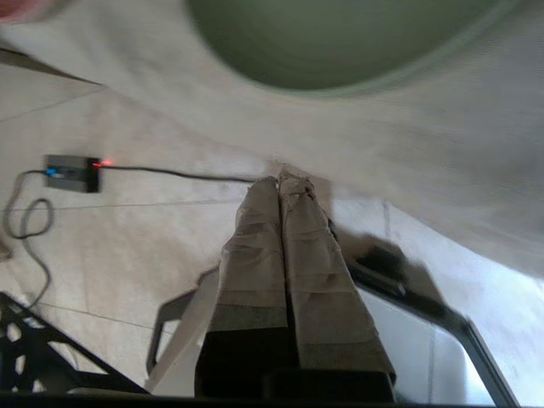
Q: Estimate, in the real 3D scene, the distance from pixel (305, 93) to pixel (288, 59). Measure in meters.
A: 0.020 metres
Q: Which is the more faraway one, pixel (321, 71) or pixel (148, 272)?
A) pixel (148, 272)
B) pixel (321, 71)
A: A) pixel (148, 272)
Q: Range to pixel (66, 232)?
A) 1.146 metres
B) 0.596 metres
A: A) 1.146 metres
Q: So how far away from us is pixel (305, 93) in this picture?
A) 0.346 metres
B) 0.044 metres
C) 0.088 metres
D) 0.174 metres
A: D) 0.174 metres
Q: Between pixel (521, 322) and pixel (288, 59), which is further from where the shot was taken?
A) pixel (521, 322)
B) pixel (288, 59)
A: A) pixel (521, 322)
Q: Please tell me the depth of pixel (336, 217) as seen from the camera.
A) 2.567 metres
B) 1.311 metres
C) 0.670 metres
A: C) 0.670 metres
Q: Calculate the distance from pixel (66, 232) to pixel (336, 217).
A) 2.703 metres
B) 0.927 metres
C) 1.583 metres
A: B) 0.927 metres
